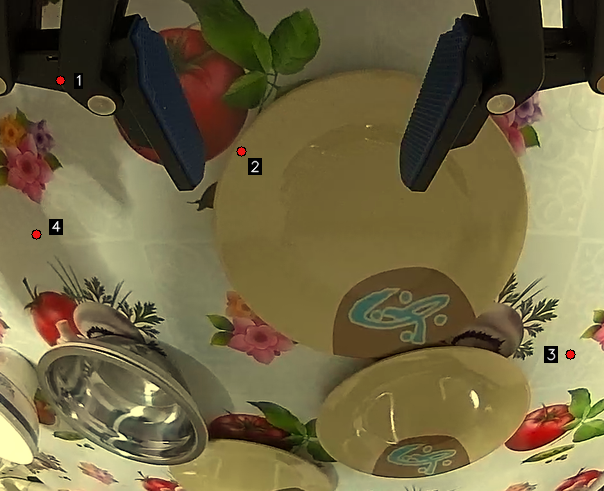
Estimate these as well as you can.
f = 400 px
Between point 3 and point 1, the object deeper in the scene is point 3.
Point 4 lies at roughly 8 in from the camera.
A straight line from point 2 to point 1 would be 4 in long.
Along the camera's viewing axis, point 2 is 6 in out.
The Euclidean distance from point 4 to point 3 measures 14 in.
